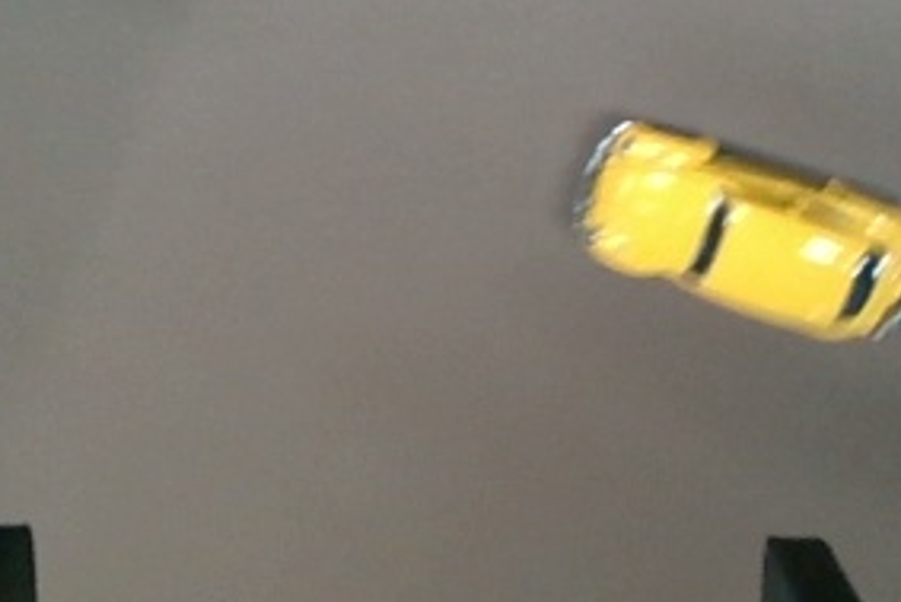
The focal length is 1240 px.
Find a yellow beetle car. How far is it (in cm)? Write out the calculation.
Location: (810, 253)
Opposite edges: (727, 308), (774, 163)
Span in the image = sqrt((774 - 727)^2 + (308 - 163)^2) = 152 px
Physical span ≈ 5.1 cm
Distance from the camera = focal length * physical span / span in the image = 1240 * 5.1 / 152 = 41.6 cm
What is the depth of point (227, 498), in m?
0.473
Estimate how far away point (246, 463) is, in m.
0.468
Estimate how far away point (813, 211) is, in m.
0.400
